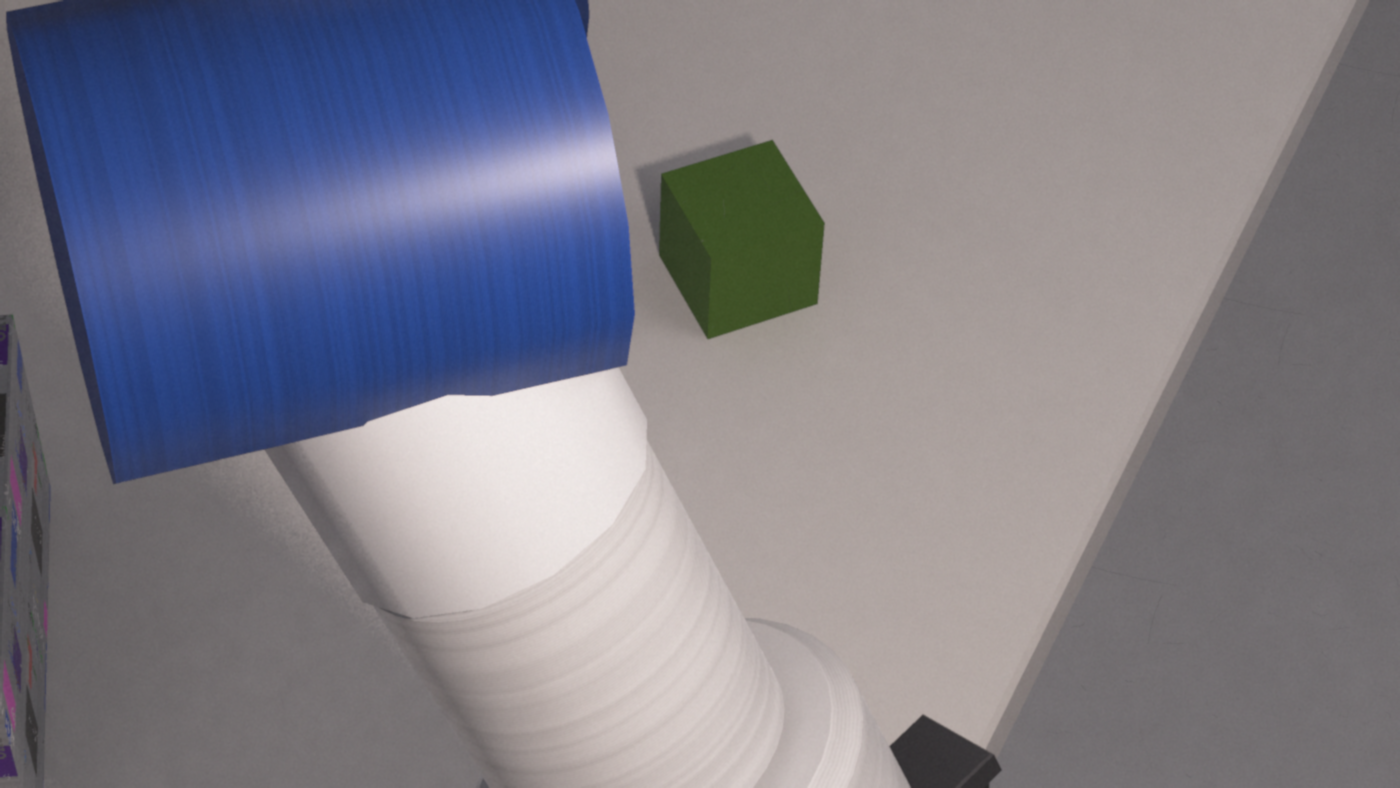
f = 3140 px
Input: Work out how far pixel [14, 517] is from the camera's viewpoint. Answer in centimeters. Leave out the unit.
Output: 79.8
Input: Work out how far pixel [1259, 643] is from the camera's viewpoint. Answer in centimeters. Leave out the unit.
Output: 175.7
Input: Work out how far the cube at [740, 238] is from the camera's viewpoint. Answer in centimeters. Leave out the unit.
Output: 90.0
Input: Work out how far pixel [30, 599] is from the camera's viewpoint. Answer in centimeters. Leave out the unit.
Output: 81.9
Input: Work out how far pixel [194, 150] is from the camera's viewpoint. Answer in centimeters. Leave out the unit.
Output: 48.4
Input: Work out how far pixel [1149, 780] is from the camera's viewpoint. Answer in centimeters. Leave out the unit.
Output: 169.8
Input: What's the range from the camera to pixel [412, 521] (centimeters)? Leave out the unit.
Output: 53.0
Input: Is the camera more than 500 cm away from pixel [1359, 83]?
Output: No.
